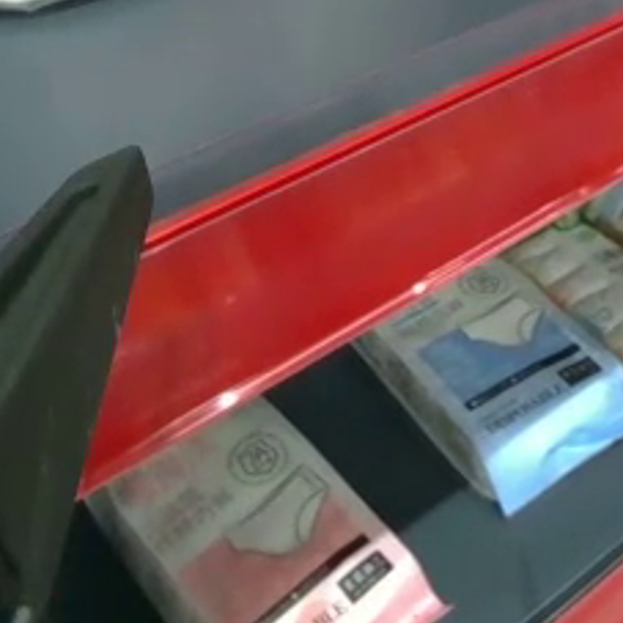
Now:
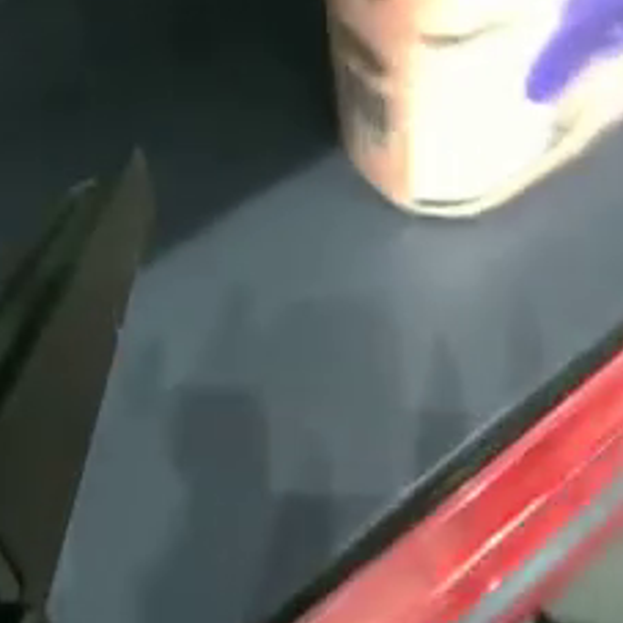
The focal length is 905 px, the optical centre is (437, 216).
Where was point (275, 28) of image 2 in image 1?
out of view
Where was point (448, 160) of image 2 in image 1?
out of view
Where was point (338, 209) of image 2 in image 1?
out of view
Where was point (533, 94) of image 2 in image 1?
out of view
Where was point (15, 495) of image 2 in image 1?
on the gripper
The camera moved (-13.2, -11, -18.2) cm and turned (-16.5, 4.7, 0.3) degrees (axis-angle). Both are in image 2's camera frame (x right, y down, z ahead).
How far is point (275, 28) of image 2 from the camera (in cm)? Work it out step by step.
Match in image 1: out of view, so can't triangulate
Estimated depth ≈ 42.3 cm
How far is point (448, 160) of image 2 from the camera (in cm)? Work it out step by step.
Match in image 1: out of view, so can't triangulate
Estimated depth ≈ 32.9 cm
